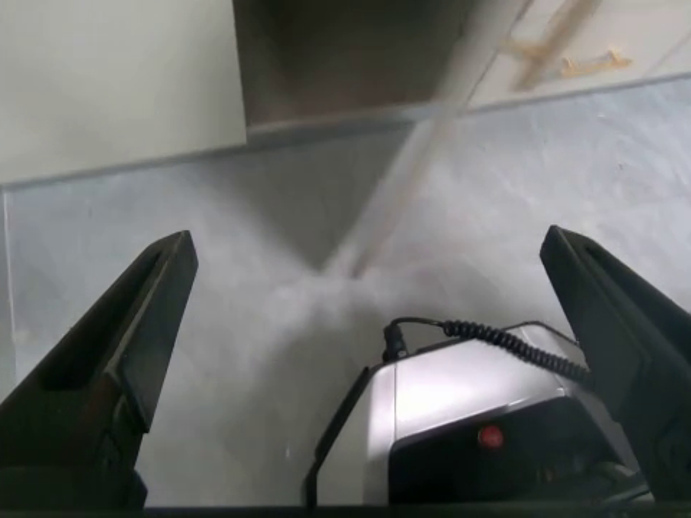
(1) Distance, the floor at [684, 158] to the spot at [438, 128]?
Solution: A straight line from the floor at [684, 158] to the spot at [438, 128] would be 0.547 m long.
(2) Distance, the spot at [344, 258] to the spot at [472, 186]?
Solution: A straight line from the spot at [344, 258] to the spot at [472, 186] would be 0.304 m long.
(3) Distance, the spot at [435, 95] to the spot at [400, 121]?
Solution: A straight line from the spot at [435, 95] to the spot at [400, 121] would be 0.135 m long.
